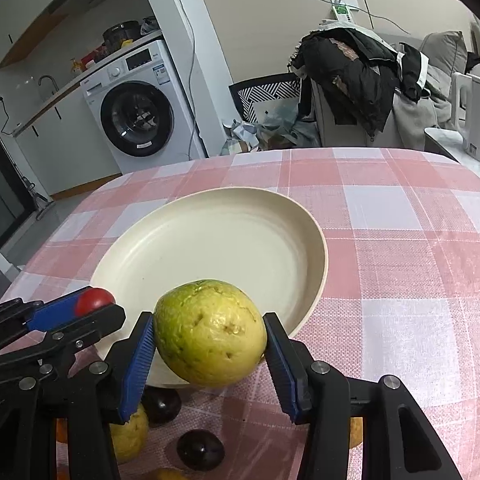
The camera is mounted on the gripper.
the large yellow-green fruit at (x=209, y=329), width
4.6cm

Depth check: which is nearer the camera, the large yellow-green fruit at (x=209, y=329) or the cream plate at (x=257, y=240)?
the large yellow-green fruit

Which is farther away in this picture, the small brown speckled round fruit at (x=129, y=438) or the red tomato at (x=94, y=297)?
the red tomato

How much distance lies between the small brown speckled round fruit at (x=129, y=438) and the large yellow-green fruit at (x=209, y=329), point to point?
7.6cm

